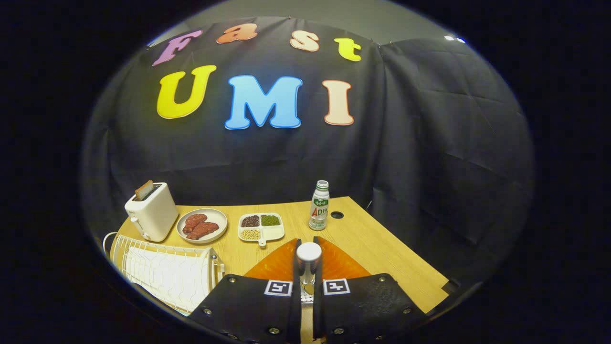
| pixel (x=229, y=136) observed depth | 24.8 inches |
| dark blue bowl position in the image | not visible |
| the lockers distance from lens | no lockers in view |
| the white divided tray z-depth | 19.2 inches |
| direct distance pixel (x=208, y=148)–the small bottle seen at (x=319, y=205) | 22.8 inches |
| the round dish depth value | 17.4 inches |
